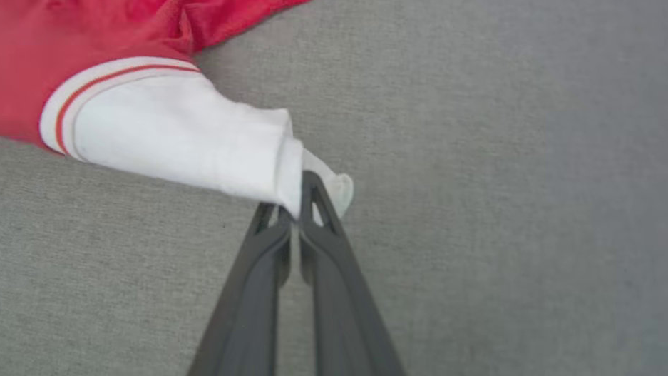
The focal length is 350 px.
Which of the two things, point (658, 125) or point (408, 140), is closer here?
point (408, 140)

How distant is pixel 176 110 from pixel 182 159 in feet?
0.058

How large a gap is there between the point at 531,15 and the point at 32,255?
0.345m

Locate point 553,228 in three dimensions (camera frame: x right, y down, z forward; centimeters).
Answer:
(12.0, 2.2, 20.7)

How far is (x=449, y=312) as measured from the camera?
192mm

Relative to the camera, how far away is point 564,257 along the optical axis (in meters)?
0.205

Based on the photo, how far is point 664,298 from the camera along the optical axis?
0.208 metres

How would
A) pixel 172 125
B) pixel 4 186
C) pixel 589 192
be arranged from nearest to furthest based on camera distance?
pixel 172 125 → pixel 4 186 → pixel 589 192

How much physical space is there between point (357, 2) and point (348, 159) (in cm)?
11.2

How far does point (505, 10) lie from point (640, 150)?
4.79 inches

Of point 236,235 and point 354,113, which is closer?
point 236,235

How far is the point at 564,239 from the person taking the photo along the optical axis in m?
0.206

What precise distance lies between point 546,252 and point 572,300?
2.8 cm

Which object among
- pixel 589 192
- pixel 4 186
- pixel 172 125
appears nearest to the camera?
pixel 172 125

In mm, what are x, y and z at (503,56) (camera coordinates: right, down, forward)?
(109, -85, 231)

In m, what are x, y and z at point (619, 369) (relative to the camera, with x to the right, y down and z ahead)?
(0.147, 0.094, 0.197)

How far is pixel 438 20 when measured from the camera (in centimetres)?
23.2

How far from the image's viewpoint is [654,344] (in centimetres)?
20.2

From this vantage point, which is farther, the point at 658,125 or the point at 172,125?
the point at 658,125

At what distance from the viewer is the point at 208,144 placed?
0.109m

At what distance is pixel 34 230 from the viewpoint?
17.2 centimetres

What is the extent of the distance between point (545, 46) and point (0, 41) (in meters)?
0.342

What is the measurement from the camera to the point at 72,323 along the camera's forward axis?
170 millimetres
